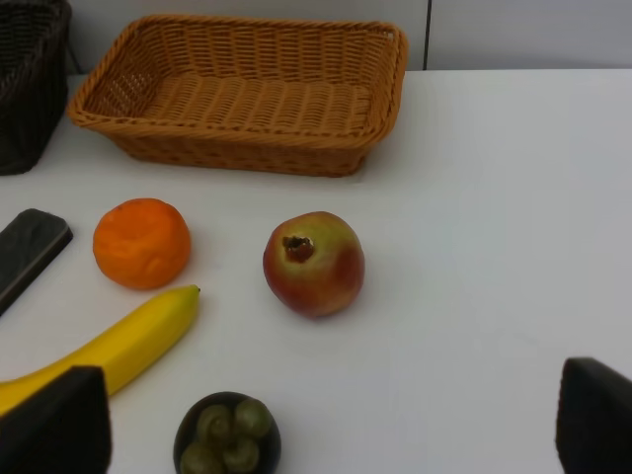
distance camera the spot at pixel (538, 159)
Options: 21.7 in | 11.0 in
21.7 in
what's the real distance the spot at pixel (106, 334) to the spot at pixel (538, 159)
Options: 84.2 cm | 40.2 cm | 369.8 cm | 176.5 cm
40.2 cm
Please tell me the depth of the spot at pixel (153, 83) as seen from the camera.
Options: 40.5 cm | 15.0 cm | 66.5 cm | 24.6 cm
66.5 cm
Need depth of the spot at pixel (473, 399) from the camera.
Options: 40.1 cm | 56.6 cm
40.1 cm
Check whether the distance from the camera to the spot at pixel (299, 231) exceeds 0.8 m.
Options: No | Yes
No
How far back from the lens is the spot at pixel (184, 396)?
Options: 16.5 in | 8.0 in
16.5 in
